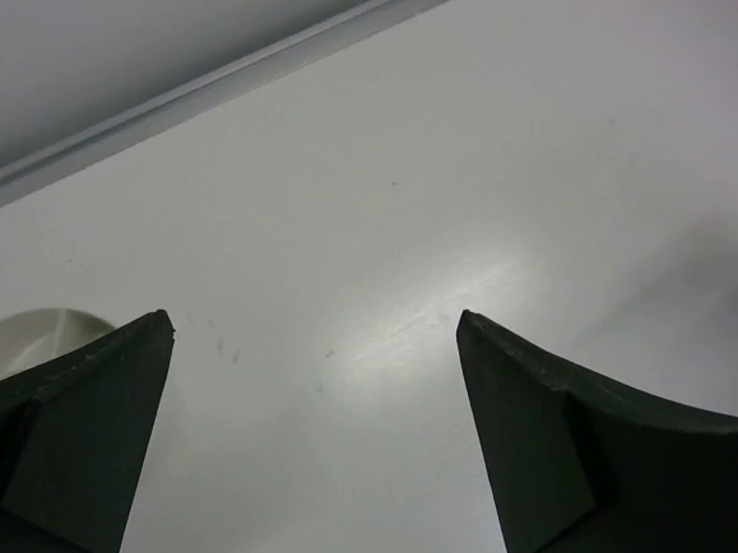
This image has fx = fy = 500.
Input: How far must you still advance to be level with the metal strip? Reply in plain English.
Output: Moving straight along its axis, the tool tip reaches the level of the metal strip after 392 mm.
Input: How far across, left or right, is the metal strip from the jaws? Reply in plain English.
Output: The lateral shift required before the jaws line up with the metal strip is 115 mm to the left.
